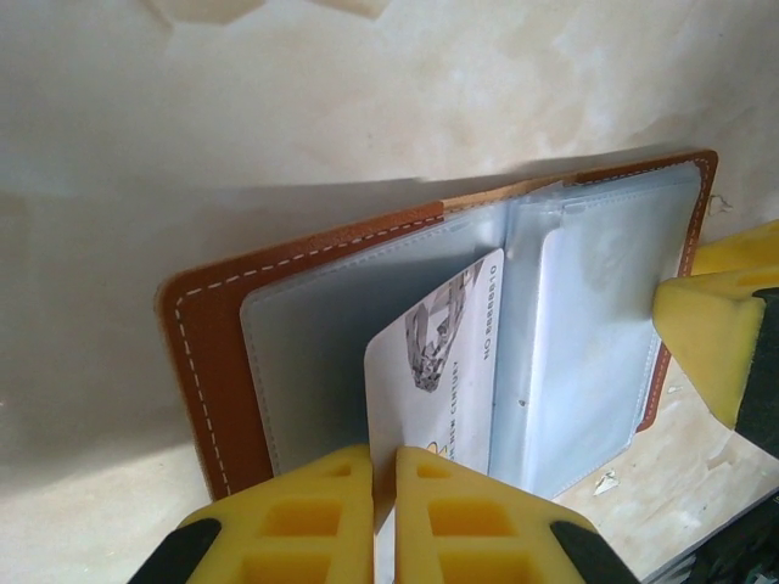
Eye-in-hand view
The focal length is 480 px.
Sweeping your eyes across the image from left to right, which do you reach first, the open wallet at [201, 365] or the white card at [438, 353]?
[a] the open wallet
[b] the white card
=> [a] the open wallet
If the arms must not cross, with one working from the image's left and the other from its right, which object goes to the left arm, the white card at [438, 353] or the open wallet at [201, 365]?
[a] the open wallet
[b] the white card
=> [a] the open wallet
